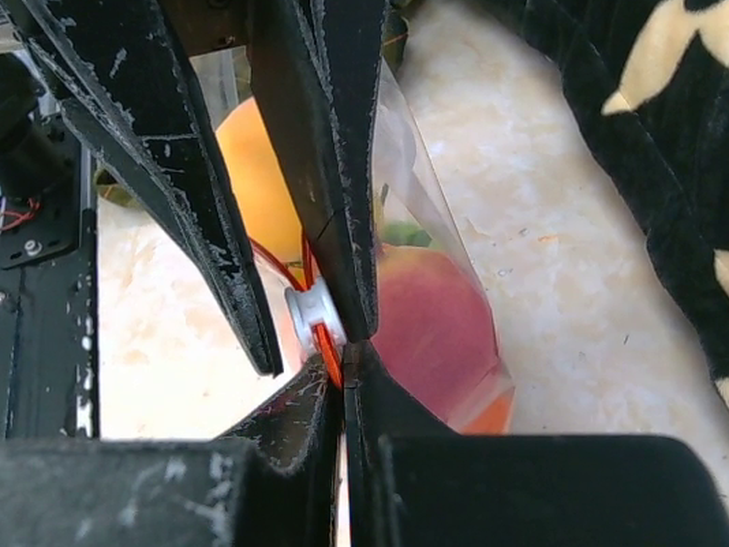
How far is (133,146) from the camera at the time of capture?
0.083 meters

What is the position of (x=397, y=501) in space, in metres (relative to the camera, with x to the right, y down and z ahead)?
(0.002, 0.014, 0.034)

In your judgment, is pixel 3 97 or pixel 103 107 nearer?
pixel 103 107

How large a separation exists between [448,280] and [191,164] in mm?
121

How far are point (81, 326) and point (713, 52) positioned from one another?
470 mm

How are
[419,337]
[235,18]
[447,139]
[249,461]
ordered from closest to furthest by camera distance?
1. [249,461]
2. [235,18]
3. [419,337]
4. [447,139]

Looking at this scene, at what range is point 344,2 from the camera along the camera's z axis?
0.276 feet

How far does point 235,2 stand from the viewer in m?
0.113

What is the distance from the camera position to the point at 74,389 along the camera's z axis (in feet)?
1.300

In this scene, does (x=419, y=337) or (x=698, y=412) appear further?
(x=698, y=412)

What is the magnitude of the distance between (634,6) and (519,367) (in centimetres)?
24.3

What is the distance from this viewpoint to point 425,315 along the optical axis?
0.181 metres

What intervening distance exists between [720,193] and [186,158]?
0.301 metres

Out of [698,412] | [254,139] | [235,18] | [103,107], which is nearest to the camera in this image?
[103,107]

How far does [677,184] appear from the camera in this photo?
31.8 centimetres

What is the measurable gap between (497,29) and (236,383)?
427 millimetres

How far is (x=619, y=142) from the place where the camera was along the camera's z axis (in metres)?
0.351

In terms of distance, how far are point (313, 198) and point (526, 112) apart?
413mm

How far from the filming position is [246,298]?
0.332ft

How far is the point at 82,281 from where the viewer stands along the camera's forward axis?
0.451 meters

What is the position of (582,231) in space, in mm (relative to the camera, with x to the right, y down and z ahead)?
(162, -32, 398)

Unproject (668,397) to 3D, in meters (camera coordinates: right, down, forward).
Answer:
(0.186, 0.076, 0.326)

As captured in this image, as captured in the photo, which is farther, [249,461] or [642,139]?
[642,139]
